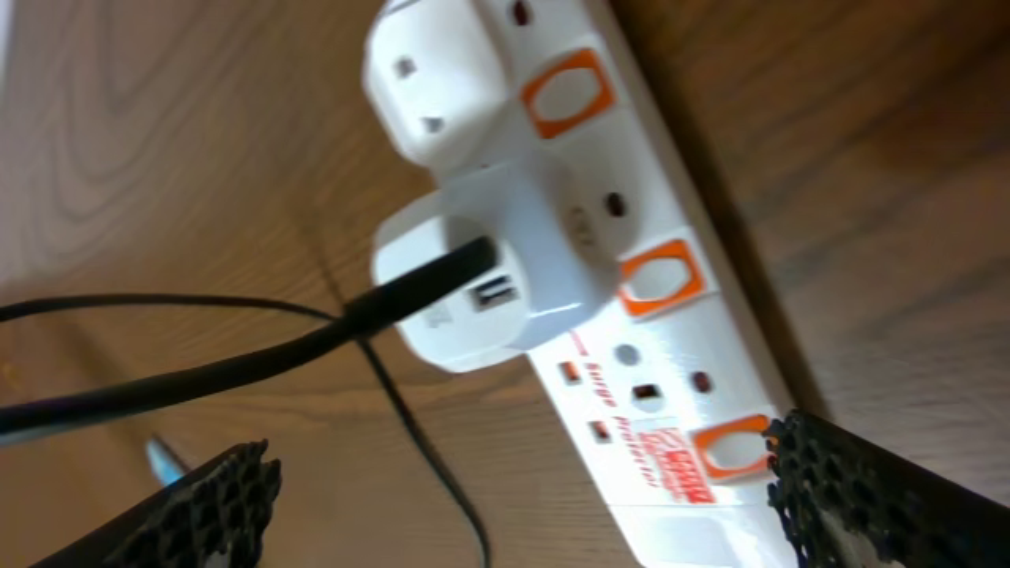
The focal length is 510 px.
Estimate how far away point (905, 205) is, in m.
0.122
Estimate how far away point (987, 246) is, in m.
0.117
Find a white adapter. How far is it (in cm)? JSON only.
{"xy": [548, 286], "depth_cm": 11.7}
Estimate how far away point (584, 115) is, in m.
0.133
